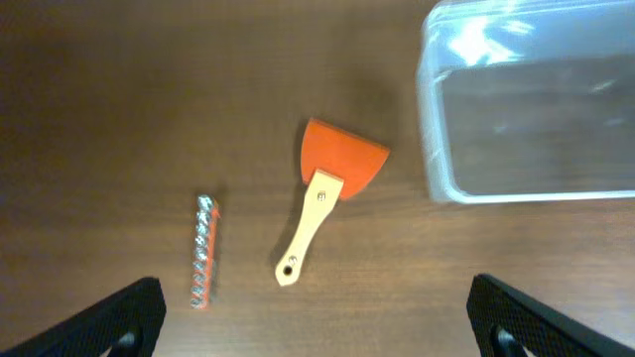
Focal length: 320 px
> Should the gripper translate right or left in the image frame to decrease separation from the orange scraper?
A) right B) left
A)
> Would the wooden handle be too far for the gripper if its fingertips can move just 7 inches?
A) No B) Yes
B)
